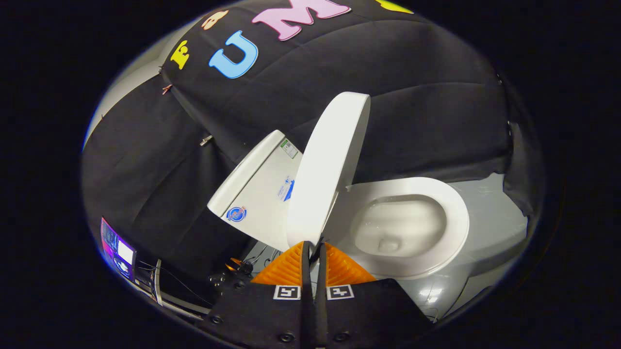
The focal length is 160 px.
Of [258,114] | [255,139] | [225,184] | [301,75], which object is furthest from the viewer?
[255,139]

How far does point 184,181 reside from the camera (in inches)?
33.71

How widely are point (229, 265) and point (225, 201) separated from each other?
1.085 m

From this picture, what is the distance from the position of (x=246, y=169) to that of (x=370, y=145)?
1.869ft

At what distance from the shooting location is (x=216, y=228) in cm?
97.0

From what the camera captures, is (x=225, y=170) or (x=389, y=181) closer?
(x=389, y=181)

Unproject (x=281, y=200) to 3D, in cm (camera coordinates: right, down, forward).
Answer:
(-9.3, 6.5, 44.4)

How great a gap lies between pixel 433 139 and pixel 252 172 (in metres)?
0.725

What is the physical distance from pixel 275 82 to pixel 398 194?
0.721 metres

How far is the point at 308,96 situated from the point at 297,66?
171 mm

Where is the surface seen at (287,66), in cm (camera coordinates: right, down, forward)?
(-11.2, -55.5, 49.7)

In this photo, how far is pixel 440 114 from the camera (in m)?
0.428

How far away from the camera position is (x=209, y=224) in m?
0.933

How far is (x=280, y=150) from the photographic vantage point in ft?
1.513

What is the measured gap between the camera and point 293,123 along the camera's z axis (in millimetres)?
764

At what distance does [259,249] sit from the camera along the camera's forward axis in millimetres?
1182

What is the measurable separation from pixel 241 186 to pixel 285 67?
59.4 cm

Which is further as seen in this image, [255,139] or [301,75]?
[255,139]

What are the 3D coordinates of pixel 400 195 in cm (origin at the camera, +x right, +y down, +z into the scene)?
(23.1, 4.5, 38.4)

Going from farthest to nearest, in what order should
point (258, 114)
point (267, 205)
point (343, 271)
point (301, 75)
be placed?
point (258, 114)
point (301, 75)
point (267, 205)
point (343, 271)

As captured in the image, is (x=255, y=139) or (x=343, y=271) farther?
(x=255, y=139)

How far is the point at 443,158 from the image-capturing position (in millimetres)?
576

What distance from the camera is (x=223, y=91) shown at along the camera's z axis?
71.9 cm
